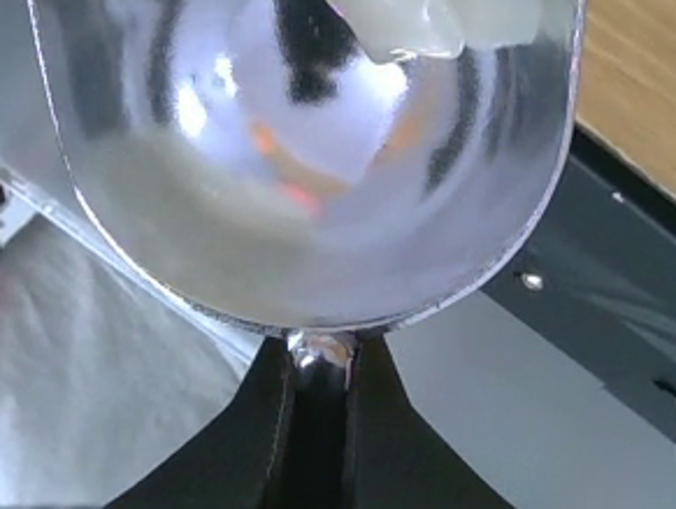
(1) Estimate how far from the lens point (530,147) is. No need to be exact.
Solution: roughly 10 cm
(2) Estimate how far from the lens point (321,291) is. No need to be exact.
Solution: roughly 11 cm
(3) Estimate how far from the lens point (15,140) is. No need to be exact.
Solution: roughly 66 cm
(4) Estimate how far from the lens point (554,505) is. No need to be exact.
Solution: roughly 64 cm
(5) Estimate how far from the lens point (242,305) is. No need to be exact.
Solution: roughly 11 cm
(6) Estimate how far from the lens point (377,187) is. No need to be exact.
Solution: roughly 10 cm
